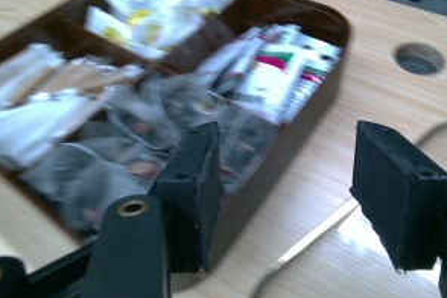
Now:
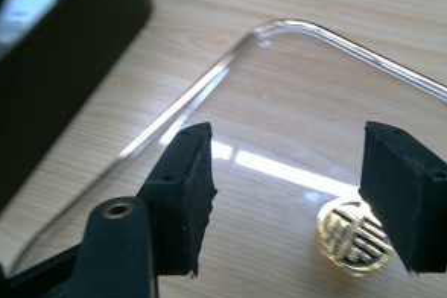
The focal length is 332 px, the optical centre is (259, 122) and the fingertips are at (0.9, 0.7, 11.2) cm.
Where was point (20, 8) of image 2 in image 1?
[262, 84]
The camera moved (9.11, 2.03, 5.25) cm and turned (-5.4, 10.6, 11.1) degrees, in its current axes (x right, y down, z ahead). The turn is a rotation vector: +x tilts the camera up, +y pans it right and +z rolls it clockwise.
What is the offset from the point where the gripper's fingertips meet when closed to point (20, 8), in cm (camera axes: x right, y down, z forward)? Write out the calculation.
Match in image 1: (262, 84)
Lens distortion: small
With the camera's turn undone = (262, 84) rotated by (5.4, -10.6, -11.1) degrees = (189, 57)
Disparity in x = 189 − 20 = 169 px
Pixels from centre = 189 − 259 = -70 px
Depth = (focal length × move right − pixels from centre × move ahead) ÷ disparity = (332 × 9.11 − (-70) × 5.25) ÷ 169 = (3024.52 − (-367.5)) ÷ 169 = 3392.02 ÷ 169 = 20.1 cm
Right of the camera ≈ -14.6 cm
Down from the camera ≈ -7.0 cm
Offset = (right, down, depth) − fingertips = (-14.6, -7.0, 20.1) − (0.9, 0.7, 11.2) = (-15.5, -7.7, 8.9) cm
Between the fingers? no
